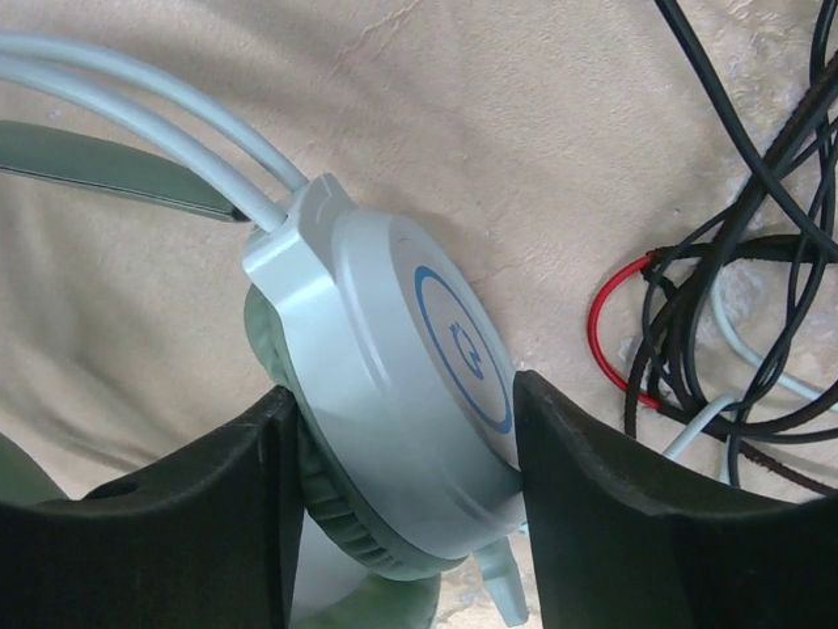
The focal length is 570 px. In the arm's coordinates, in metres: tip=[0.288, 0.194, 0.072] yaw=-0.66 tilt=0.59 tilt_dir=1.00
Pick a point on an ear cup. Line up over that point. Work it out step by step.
Ear cup: pixel (339, 510)
Spot straight below the gripper: (415, 381)
Error right in the picture ≈ -0.014 m
Error up in the picture ≈ -0.015 m
Picture right, in the arm's axes = (cos(yaw), sin(yaw)) = (cos(-0.66), sin(-0.66)) = (0.790, -0.613)
Picture up, in the arm's axes = (-sin(yaw), cos(yaw)) = (0.613, 0.790)
Move = error right × picture right + error up × picture up = -0.014 × (0.790, -0.613) + (-0.015) × (0.613, 0.790) = (-0.020, -0.003) m
Target = tip + move = (0.288, 0.194) + (-0.020, -0.003) = (0.268, 0.191) m
Distance to move = √((-0.020)² + (-0.003)²) = 0.02022 m
Already lined up (within 0.02 m)? 0.02022 ≥ 0.02, so no
